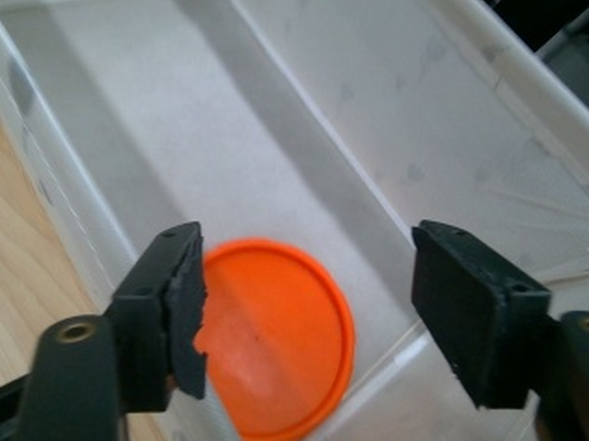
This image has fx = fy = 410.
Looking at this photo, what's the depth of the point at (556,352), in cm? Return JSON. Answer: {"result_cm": 6.7}
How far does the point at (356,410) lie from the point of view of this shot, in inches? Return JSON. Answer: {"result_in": 12.5}
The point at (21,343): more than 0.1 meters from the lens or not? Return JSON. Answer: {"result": true}
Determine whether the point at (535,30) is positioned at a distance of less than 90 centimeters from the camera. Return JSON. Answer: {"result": false}
